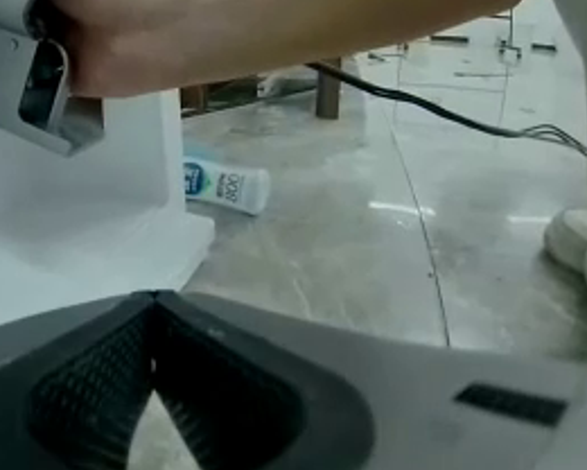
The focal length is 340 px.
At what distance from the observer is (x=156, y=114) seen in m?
0.300

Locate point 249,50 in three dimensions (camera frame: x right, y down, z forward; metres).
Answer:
(-0.014, -0.073, 0.127)

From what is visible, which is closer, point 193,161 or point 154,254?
point 154,254

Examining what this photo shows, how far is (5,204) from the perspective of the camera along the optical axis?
0.283 metres

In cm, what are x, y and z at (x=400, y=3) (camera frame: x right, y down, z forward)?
(5.6, -9.6, 13.8)

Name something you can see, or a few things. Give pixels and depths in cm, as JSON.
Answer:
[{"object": "cabinet", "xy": [104, 204], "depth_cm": 34.4}]

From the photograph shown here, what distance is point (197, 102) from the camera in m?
0.991

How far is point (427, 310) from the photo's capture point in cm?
39.0

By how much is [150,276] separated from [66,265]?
0.081m

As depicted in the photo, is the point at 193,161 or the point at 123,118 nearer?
the point at 123,118

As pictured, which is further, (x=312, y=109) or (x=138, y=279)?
(x=312, y=109)

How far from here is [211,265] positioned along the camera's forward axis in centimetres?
40.0

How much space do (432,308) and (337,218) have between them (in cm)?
18.7

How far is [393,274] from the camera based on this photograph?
1.418 ft

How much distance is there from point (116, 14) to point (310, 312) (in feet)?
1.058

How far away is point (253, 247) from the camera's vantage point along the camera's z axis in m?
0.443

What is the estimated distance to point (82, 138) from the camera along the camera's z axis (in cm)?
14.6

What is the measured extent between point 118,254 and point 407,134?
0.797 m
